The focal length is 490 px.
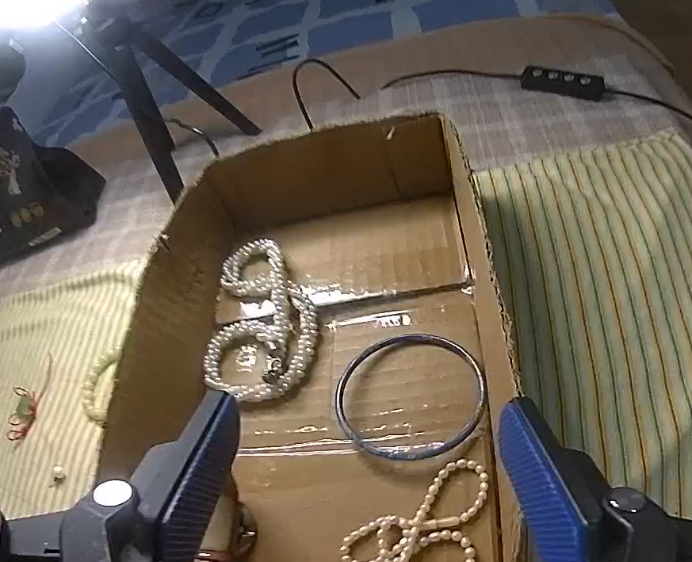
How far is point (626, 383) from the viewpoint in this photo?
0.199 m

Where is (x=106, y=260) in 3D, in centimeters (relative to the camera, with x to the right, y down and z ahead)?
(-20.9, -1.7, 38.9)

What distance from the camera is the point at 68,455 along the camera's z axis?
0.901ft

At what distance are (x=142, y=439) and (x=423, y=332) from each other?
6.05 inches

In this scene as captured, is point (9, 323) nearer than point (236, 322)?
No

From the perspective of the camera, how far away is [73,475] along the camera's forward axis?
0.865ft

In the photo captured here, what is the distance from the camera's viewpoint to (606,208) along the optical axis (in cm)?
25.9

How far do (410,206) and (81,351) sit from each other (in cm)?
26.4

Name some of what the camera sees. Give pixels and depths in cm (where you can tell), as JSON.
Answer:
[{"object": "long white pearl rope necklace", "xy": [265, 330]}, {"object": "shorter cream pearl strand", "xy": [424, 537]}, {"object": "cardboard box", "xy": [473, 228]}, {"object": "blue bangle", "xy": [412, 390]}, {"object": "beaded bracelet", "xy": [97, 386]}, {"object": "tiny loose bead", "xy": [59, 475], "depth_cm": 26.4}]

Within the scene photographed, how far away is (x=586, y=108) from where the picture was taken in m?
0.326

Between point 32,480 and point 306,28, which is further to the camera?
point 306,28

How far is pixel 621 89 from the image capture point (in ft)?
1.066

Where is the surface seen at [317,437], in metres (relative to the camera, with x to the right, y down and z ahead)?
(-0.014, 0.077, 0.232)

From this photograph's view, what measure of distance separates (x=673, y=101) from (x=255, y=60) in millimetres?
505

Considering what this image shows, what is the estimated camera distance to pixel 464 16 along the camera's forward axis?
0.509 metres

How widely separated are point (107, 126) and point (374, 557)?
25.58 inches

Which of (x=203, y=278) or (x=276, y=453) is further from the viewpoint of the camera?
(x=203, y=278)

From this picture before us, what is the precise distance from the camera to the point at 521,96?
36.0 centimetres
